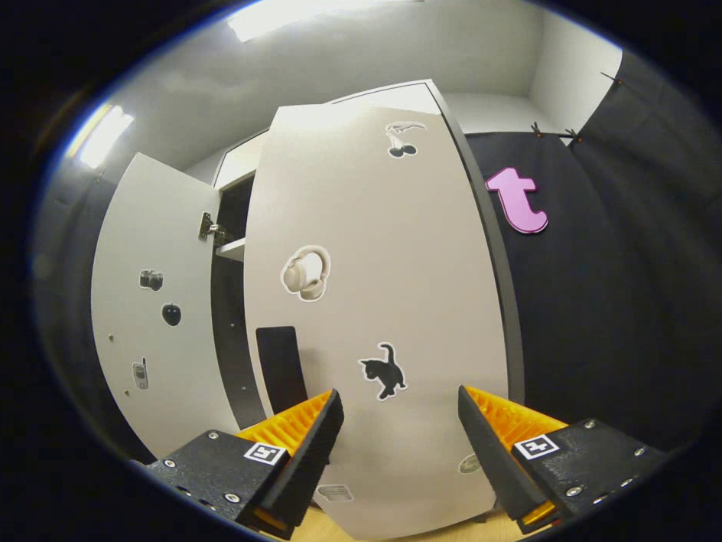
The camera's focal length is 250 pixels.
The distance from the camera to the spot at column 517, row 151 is 76.7 cm.
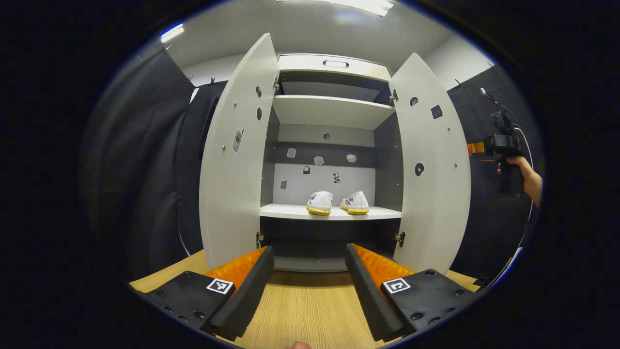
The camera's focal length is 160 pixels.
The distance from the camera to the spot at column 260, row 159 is 44.4 cm.
